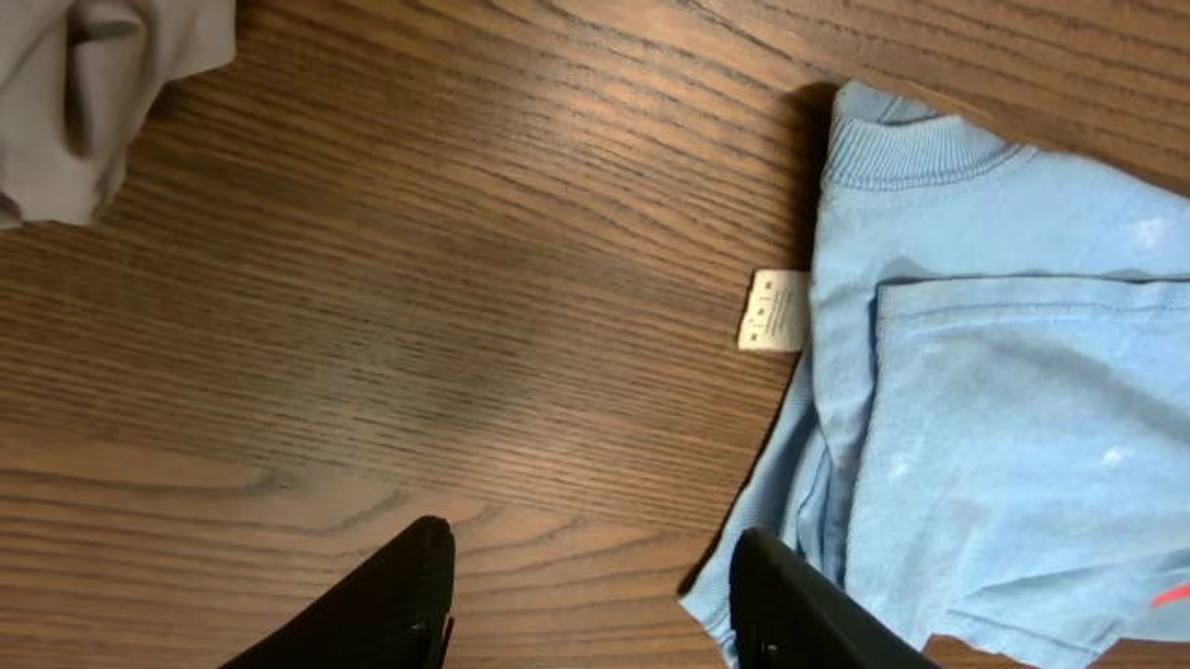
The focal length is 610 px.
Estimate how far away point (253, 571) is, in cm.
20.0
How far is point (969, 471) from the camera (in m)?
0.20
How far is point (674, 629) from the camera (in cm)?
24.1
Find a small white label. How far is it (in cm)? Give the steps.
Pixel: (774, 326)
Opposite edges: (772, 349), (776, 269)
Apparent size = √((776 - 772)² + (349 - 269)²) = 80 px
Actual size ≈ 2.6 cm
Distance = focal length · actual size / apparent size = 610 · 2.6 / 80 = 19.8 cm
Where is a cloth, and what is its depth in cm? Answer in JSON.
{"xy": [973, 472], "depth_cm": 20.2}
